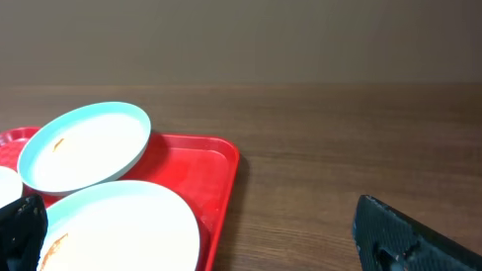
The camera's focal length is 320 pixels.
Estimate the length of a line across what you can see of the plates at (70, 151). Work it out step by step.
True span ≈ 18.0 cm
Edges: (18, 167), (151, 127)
Span in the image = √((151 - 18)² + (167 - 127)²) = 139 px
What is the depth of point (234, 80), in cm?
62.0
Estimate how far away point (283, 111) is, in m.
0.501
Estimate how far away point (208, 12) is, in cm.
57.2
